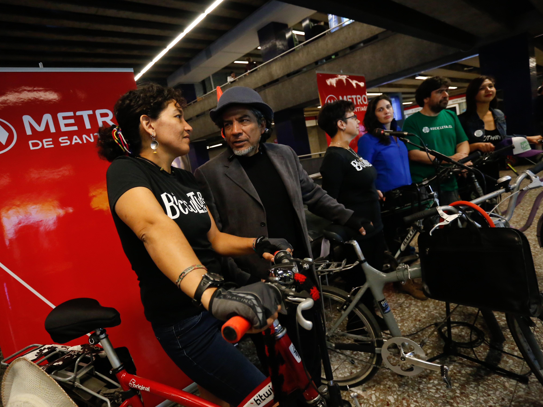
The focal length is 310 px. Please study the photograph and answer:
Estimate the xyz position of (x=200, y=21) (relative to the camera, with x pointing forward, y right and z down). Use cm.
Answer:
(870, -202, -518)

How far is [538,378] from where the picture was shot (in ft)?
4.93

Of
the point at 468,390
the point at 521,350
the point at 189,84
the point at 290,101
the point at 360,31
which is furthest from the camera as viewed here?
the point at 189,84

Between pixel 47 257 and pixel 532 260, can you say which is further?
pixel 47 257

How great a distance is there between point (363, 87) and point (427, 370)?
4.59m

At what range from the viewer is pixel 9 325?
1633 millimetres

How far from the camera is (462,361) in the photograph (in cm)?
199

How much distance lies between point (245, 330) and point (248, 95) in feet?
3.92

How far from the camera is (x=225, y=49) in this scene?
37.1 feet

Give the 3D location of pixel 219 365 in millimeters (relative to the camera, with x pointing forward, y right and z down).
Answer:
(1192, -204, 629)

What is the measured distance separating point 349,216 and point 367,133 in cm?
119

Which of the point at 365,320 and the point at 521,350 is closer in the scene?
the point at 521,350

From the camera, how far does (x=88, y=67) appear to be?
1.86m

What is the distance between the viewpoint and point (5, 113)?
1.61m

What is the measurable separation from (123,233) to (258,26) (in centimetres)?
1112

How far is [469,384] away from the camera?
1.81 m

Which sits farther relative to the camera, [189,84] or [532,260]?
[189,84]

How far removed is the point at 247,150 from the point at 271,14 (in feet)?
32.5

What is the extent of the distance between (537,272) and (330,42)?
865 centimetres

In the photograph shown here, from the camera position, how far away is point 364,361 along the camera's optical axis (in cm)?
200

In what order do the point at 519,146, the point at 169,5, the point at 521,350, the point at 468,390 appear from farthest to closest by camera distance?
1. the point at 169,5
2. the point at 519,146
3. the point at 468,390
4. the point at 521,350

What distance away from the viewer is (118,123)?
1.19 meters

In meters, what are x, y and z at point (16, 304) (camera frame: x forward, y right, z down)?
(1.64, -1.40, 0.56)
